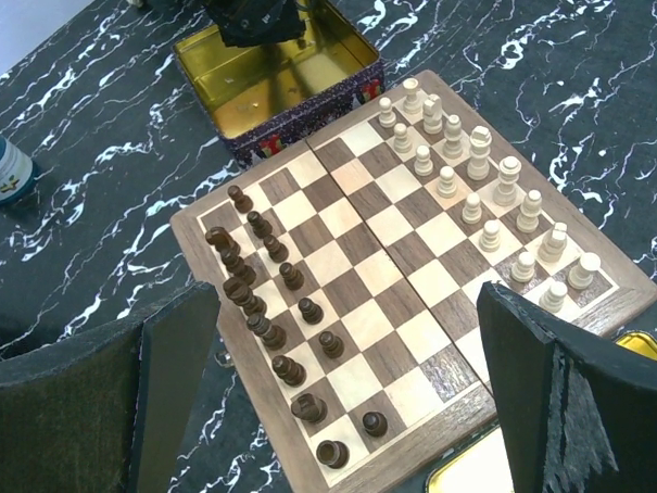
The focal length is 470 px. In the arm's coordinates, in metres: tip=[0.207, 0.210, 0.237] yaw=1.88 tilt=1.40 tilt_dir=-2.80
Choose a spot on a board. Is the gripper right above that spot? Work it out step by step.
Board: pixel (401, 374)
Where the gripper would land: (407, 407)
Gap right in the picture ≈ -0.003 m
Gap up in the picture ≈ 0.023 m
Picture right, in the arm's axes = (cos(yaw), sin(yaw)) = (cos(1.88), sin(1.88)) = (-0.304, 0.953)
Picture up, in the arm's axes = (-sin(yaw), cos(yaw)) = (-0.953, -0.304)
Move = gap right * picture right + gap up * picture up = -0.003 * (-0.304, 0.953) + 0.023 * (-0.953, -0.304) = (-0.021, -0.010) m
Goal = tip + move = (0.207, 0.210) + (-0.021, -0.010) = (0.186, 0.200) m
Distance to move = sqrt((-0.021)^2 + (-0.010)^2) = 0.023 m
Lined up (within 0.02 m)? 0.023 >= 0.02, so no
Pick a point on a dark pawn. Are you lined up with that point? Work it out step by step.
Dark pawn: pixel (331, 449)
Where the gripper would land: (407, 407)
Gap right in the picture ≈ -0.046 m
Gap up in the picture ≈ -0.026 m
Picture right, in the arm's axes = (cos(yaw), sin(yaw)) = (cos(1.88), sin(1.88)) = (-0.304, 0.953)
Picture up, in the arm's axes = (-sin(yaw), cos(yaw)) = (-0.953, -0.304)
Move = gap right * picture right + gap up * picture up = -0.046 * (-0.304, 0.953) + (-0.026) * (-0.953, -0.304) = (0.039, -0.036) m
Goal = tip + move = (0.207, 0.210) + (0.039, -0.036) = (0.246, 0.174) m
Distance to move = sqrt(0.039^2 + (-0.036)^2) = 0.053 m
Lined up (within 0.02 m)? 0.053 >= 0.02, so no
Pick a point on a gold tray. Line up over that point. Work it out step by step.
Gold tray: pixel (254, 80)
Where the gripper would land: (407, 407)
Gap right in the picture ≈ -0.152 m
Gap up in the picture ≈ 0.353 m
Picture right, in the arm's axes = (cos(yaw), sin(yaw)) = (cos(1.88), sin(1.88)) = (-0.304, 0.953)
Picture up, in the arm's axes = (-sin(yaw), cos(yaw)) = (-0.953, -0.304)
Move = gap right * picture right + gap up * picture up = -0.152 * (-0.304, 0.953) + 0.353 * (-0.953, -0.304) = (-0.290, -0.252) m
Goal = tip + move = (0.207, 0.210) + (-0.290, -0.252) = (-0.083, -0.042) m
Distance to move = sqrt((-0.290)^2 + (-0.252)^2) = 0.384 m
Lined up to begin with (within 0.02 m)? 0.384 >= 0.02, so no
